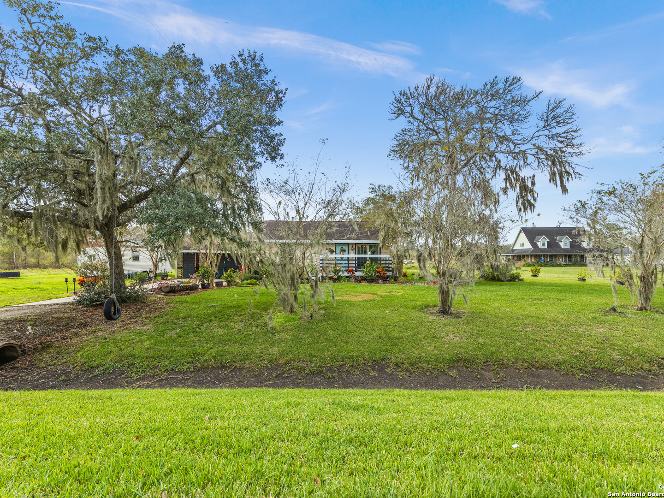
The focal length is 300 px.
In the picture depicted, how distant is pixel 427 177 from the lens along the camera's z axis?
9701mm

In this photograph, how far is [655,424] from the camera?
2.95 meters

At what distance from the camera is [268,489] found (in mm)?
1830

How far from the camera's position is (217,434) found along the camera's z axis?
2686mm

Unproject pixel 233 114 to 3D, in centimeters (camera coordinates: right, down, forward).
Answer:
(-288, -394, 869)

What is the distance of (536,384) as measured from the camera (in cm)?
588

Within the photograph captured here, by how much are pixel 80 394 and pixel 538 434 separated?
6.25 meters

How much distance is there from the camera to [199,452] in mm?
2340

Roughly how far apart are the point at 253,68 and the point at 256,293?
24.5 ft

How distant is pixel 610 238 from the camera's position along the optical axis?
10.5 metres

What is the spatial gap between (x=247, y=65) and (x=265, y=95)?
1035mm

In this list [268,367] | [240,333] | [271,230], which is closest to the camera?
[268,367]

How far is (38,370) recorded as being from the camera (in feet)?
21.4

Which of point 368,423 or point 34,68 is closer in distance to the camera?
point 368,423

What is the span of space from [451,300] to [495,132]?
9.86 m

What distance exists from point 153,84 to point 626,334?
1474cm

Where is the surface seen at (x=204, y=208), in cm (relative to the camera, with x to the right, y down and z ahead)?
(-366, -116, 859)

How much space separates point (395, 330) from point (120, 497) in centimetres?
746

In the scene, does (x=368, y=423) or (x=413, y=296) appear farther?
(x=413, y=296)

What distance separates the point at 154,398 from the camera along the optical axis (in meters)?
4.38

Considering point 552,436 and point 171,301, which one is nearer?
point 552,436

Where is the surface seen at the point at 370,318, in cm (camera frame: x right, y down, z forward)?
(125, 222, 947)

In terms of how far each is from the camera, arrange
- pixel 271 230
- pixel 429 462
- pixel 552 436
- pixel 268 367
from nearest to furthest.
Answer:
pixel 429 462, pixel 552 436, pixel 268 367, pixel 271 230
